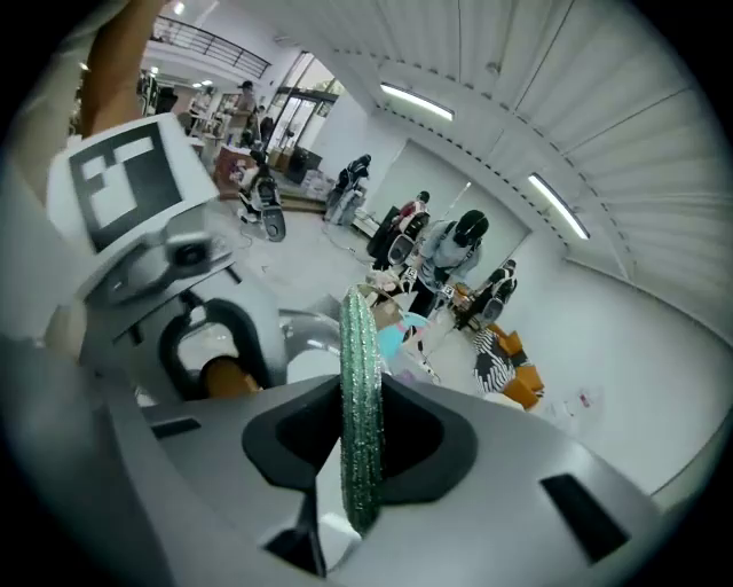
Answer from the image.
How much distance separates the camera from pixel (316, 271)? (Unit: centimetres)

Estimated at 229.0 centimetres.

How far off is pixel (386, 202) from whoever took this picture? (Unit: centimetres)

It's roughly 408.1 centimetres from the lens.

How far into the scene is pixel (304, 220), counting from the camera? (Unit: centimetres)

It's about 325.5 centimetres away.

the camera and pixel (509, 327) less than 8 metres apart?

Yes.

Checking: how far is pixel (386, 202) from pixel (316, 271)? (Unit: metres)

2.927 metres

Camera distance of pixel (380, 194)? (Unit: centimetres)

The depth is 406.9 centimetres.

